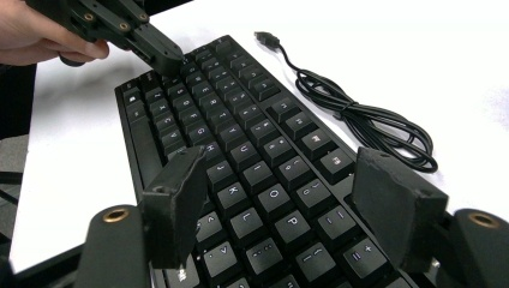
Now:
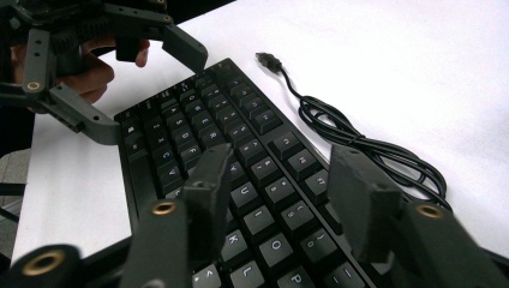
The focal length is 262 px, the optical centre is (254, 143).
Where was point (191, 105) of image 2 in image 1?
[191, 76]
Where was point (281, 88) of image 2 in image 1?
[279, 62]
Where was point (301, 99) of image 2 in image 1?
[299, 71]
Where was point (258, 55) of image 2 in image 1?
[257, 34]
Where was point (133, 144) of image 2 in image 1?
[135, 112]
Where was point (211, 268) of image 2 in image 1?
[213, 214]
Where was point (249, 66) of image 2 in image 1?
[247, 43]
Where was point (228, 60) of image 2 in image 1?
[228, 37]
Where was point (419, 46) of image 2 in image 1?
[411, 25]
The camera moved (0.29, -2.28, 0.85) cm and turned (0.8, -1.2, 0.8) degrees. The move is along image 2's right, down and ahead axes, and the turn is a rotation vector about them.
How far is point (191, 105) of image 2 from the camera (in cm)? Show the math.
Same point in image 1: (191, 76)
Lens distortion: small
With the camera's turn undone = (191, 76) rotated by (-0.8, 1.2, -0.8) degrees = (196, 81)
Disparity in y = 81 - 105 = -24 px
Pixels from centre = 81 - 143 = -62 px
Depth = (focal length * move down - pixels from centre * move ahead) / disparity = (262 * (-2.28) - (-62) * 0.85) / (-24) = (-597.36 - (-52.7)) / (-24) = -544.66 / (-24) = 22.7 cm
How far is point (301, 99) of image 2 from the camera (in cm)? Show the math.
Same point in image 1: (299, 71)
Lens distortion: small
With the camera's turn undone = (299, 71) rotated by (-0.8, 1.2, -0.8) degrees = (304, 74)
Disparity in y = 74 - 99 = -25 px
Pixels from centre = 74 - 143 = -69 px
Depth = (focal length * move down - pixels from centre * move ahead) / disparity = (262 * (-2.28) - (-69) * 0.85) / (-25) = (-597.36 - (-58.65)) / (-25) = -538.71 / (-25) = 21.5 cm
